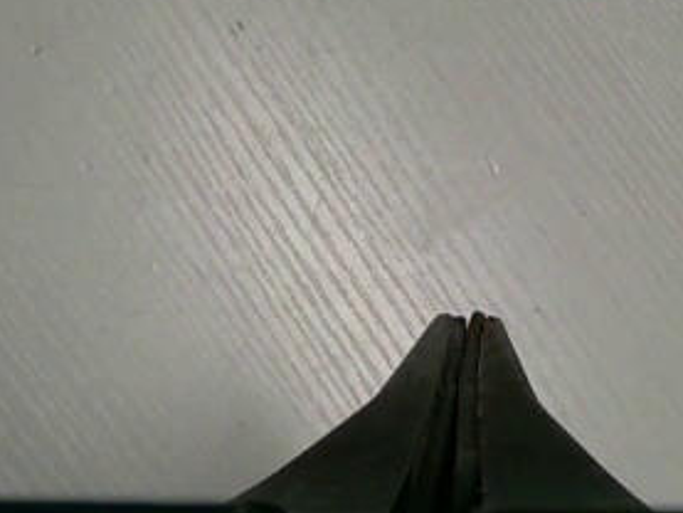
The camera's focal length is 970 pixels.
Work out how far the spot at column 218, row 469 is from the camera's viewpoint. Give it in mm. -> 261 millimeters
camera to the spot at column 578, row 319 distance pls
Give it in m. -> 0.278 meters
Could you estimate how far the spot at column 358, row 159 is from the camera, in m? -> 0.279 meters
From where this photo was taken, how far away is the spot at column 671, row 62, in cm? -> 29.6 centimeters
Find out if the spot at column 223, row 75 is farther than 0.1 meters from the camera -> yes
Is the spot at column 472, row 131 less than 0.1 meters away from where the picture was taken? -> no
